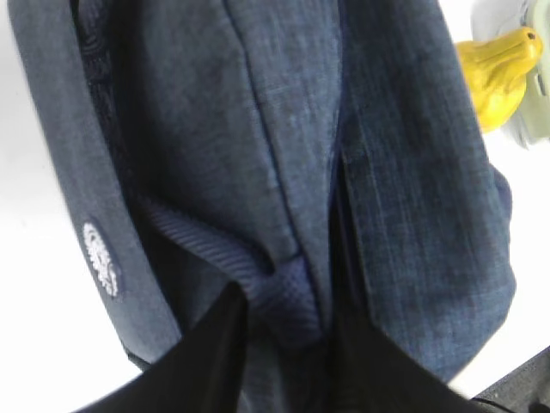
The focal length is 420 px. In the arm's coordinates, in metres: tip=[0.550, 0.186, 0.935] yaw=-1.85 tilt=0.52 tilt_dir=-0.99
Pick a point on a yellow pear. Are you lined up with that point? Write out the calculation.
Yellow pear: pixel (497, 64)
Where the gripper would land: (192, 250)
Error right in the picture: about 0.198 m
Error up in the picture: about 0.126 m
Picture right, in the arm's axes = (cos(yaw), sin(yaw)) = (cos(-1.85), sin(-1.85)) = (-0.276, -0.961)
Picture up, in the arm's axes = (-sin(yaw), cos(yaw)) = (0.961, -0.276)
Move = error right * picture right + error up * picture up = 0.198 * (-0.276, -0.961) + 0.126 * (0.961, -0.276) = (0.066, -0.225) m
Target = tip + move = (0.550, 0.186) + (0.066, -0.225) = (0.616, -0.039) m
Length of the move = sqrt(0.066^2 + (-0.225)^2) = 0.234 m
Lined up (within 0.02 m)? 0.234 >= 0.02, so no
